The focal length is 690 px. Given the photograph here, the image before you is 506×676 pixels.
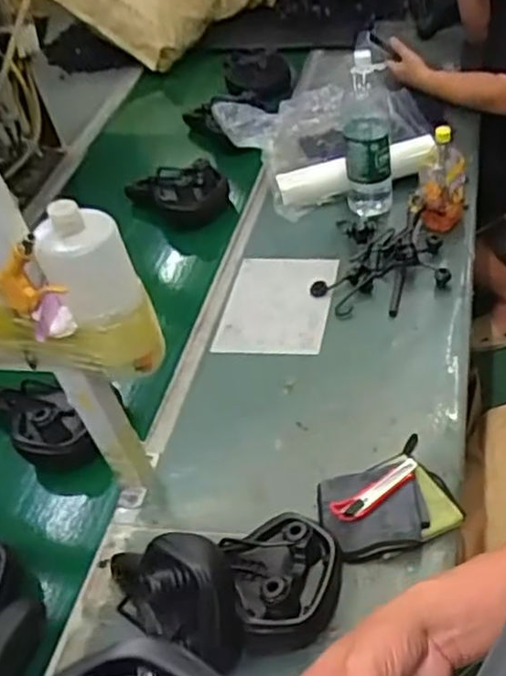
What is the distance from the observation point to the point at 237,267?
156.9 cm

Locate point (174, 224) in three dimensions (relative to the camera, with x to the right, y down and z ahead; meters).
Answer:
(-0.165, -0.246, 1.768)

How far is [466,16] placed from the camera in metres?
2.09

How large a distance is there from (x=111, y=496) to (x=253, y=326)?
1.388 ft

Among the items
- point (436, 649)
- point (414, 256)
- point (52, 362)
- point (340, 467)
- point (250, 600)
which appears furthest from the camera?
point (414, 256)

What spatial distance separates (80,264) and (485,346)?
1609mm

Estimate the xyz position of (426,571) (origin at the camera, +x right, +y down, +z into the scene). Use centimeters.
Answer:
(24.8, 33.5, 92.6)

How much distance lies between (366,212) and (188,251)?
1.428 feet

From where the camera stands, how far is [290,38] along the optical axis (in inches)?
103.06

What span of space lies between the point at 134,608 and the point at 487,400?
55.05 inches

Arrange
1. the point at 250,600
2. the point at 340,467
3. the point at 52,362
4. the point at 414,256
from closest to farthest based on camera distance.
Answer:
the point at 250,600
the point at 52,362
the point at 340,467
the point at 414,256

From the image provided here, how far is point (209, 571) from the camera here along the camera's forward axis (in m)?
0.84

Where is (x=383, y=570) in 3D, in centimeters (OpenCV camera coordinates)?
(18.6, 33.4, 93.6)

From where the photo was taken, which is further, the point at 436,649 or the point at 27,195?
the point at 27,195

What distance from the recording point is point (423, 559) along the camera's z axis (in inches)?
36.89

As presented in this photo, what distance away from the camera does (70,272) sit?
0.87m

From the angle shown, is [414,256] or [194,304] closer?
[414,256]

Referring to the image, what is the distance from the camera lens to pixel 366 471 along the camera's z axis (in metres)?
1.04

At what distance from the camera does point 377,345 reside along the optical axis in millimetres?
1293

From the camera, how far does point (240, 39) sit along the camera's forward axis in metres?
2.71

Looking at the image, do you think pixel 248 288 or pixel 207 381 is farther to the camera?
pixel 248 288

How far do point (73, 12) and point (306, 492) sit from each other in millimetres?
2166

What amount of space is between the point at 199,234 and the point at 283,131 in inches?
12.27
